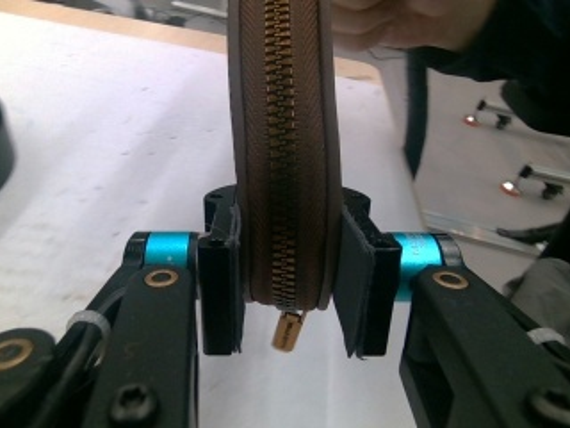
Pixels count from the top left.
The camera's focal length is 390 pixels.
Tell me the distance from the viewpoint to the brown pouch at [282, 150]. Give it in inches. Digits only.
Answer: 3.6
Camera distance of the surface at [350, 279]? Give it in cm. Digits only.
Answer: 8.9
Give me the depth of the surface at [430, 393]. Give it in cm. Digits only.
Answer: 7.5
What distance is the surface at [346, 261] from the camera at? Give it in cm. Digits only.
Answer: 9.2
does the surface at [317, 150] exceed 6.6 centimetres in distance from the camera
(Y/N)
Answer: Y
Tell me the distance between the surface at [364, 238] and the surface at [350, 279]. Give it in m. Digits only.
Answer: 0.011
